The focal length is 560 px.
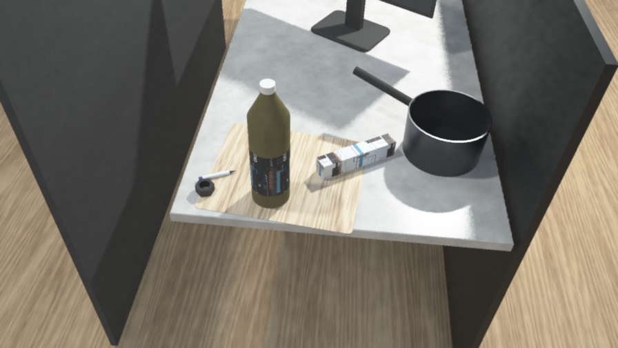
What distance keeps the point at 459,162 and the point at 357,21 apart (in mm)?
682

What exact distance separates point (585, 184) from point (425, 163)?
123.2cm

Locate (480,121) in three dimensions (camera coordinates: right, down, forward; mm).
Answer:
(426, -131, 1385)

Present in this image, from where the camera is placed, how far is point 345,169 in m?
1.337

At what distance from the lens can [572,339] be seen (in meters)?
1.748

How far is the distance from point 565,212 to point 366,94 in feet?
3.467

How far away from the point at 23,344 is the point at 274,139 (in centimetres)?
114.2

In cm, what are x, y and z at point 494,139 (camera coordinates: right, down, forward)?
(48.3, -9.1, 144.7)

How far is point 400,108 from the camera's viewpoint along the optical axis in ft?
5.011

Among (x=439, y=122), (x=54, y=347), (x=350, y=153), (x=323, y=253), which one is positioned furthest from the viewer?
(x=323, y=253)

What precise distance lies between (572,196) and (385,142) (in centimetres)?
120.1

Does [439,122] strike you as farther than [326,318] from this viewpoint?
No

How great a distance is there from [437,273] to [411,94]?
675mm

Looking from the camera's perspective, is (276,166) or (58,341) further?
(58,341)

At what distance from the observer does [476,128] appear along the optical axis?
1.405m

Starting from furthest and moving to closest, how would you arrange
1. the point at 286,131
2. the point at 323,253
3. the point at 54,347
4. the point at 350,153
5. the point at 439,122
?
the point at 323,253 > the point at 54,347 > the point at 439,122 > the point at 350,153 > the point at 286,131

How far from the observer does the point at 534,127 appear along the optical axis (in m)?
1.163

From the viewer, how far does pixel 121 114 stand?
157.3 cm

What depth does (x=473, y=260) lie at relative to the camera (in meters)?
1.558

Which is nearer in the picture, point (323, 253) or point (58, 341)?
point (58, 341)

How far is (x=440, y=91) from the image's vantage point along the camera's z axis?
55.20 inches

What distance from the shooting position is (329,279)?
1.882 metres

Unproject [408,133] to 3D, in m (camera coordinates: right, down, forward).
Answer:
(0.240, -0.097, 1.342)
